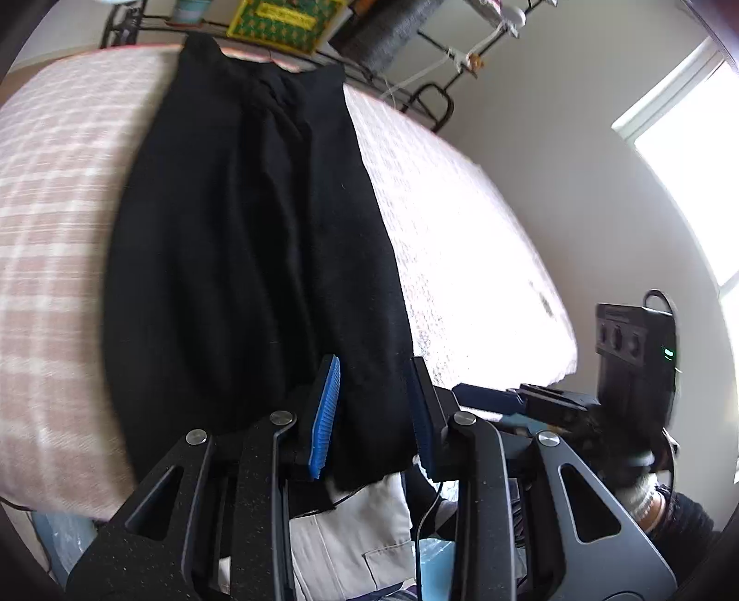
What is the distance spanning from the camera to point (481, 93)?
1.261 metres

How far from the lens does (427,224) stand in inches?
14.11

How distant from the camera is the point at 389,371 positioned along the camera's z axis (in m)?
0.170

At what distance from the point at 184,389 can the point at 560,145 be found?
1450 mm

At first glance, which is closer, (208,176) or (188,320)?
(188,320)

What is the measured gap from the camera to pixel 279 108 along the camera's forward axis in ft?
0.861

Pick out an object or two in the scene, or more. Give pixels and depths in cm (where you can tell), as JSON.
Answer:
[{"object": "pink checked bed cover", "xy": [56, 231]}, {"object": "metal rack", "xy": [369, 69], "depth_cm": 73.6}]

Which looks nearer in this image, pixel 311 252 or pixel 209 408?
pixel 209 408

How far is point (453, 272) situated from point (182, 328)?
298 millimetres

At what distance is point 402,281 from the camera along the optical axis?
27.1cm

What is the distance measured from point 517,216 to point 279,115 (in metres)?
1.200

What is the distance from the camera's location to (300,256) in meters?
0.187

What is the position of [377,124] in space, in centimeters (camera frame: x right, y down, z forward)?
(1.4, -31.3, 45.7)

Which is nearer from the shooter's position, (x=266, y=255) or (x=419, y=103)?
(x=266, y=255)

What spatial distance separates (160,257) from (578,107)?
5.010ft

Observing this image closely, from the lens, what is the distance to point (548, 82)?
0.907 m

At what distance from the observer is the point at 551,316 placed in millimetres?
490

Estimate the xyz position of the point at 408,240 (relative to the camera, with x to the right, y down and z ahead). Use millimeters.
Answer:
(44, -60, 313)
